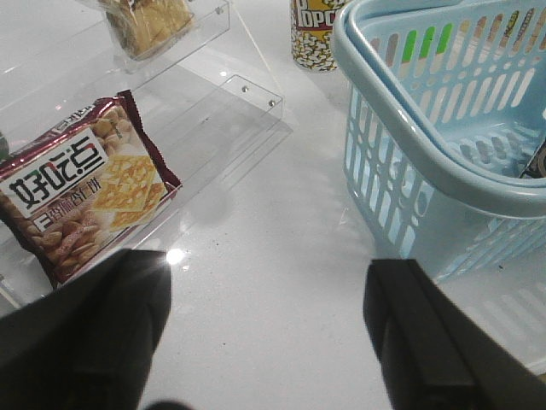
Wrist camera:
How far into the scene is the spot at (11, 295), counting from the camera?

~374 millimetres

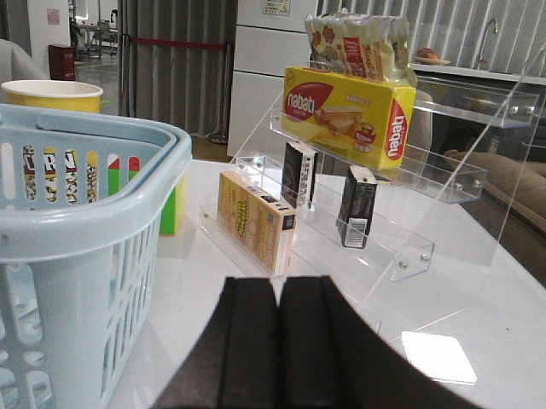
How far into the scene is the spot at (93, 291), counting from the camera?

~228 millimetres

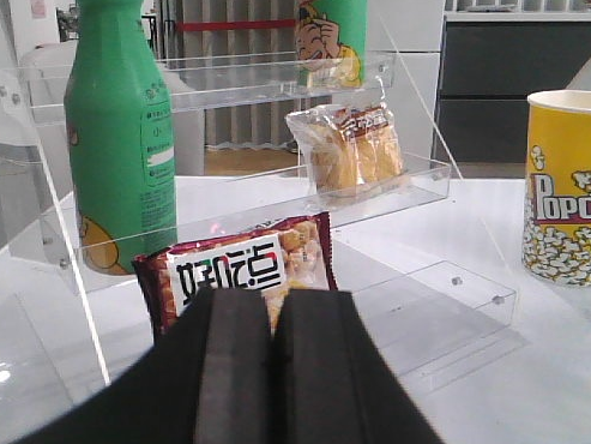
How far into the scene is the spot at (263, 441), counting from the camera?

~75 millimetres

